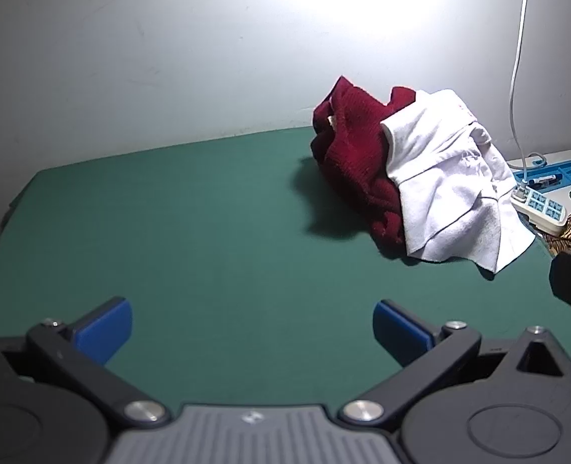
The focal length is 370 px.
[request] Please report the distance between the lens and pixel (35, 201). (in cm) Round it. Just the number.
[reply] 51
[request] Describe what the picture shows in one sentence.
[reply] A dark gripper with blue pads reaches over a mostly bare green surface, with a dark red and a white piece of fabric bunched together near the back and a power strip with a cable at the right.
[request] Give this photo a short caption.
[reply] Crumpled cloth items on a green table
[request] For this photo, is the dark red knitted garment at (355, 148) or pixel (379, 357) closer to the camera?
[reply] pixel (379, 357)
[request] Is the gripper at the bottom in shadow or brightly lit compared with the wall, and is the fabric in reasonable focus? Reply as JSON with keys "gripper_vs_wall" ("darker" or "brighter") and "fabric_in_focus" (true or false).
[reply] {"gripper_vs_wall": "darker", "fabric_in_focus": true}
